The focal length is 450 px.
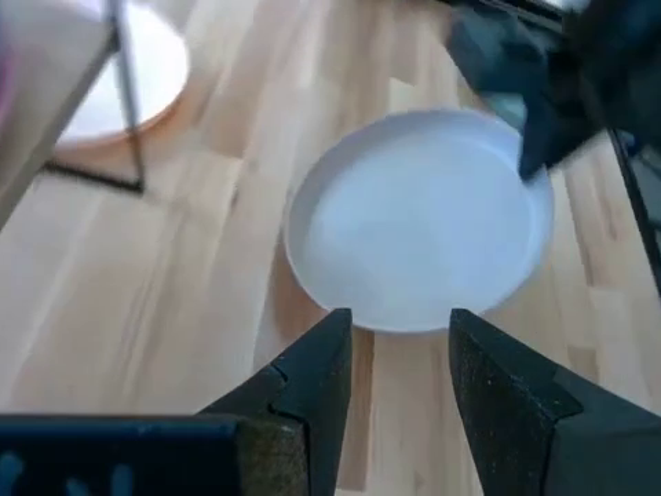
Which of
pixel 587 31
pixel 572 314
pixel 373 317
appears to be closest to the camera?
pixel 587 31

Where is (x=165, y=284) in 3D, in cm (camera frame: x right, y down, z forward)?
(-11.8, 2.6, 33.0)

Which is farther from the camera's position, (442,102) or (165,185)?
(442,102)

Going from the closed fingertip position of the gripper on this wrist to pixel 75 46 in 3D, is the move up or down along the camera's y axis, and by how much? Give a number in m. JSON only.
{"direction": "up", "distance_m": 0.118}

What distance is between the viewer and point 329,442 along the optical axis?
0.237 feet

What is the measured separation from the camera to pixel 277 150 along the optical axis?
419 millimetres

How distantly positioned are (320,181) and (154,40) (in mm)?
239

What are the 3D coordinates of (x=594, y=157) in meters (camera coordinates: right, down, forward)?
(0.335, -0.115, 0.540)

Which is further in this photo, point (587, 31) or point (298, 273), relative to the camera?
point (298, 273)

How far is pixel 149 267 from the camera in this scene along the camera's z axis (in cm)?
33.4

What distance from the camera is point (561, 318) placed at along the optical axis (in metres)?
0.400

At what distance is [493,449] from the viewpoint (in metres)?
0.077

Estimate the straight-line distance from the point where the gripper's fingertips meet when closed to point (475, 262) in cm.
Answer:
19.3

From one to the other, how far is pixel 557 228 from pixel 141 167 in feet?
1.335

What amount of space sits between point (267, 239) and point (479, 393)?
0.299 m

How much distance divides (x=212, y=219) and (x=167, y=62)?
0.583 feet

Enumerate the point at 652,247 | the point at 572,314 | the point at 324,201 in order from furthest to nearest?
the point at 652,247 > the point at 572,314 > the point at 324,201

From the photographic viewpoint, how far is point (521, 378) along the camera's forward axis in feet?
0.224

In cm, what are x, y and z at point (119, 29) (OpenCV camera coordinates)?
(-11.1, -11.5, 24.5)

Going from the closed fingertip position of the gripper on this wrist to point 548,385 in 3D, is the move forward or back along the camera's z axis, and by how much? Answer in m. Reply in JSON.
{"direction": "back", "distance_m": 0.043}

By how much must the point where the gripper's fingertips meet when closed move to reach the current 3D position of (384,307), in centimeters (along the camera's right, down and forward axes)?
(1.7, 1.9, 18.1)

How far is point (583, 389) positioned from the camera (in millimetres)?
64

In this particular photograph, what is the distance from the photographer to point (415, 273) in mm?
297

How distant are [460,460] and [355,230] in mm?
184

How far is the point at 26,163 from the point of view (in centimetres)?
19.2
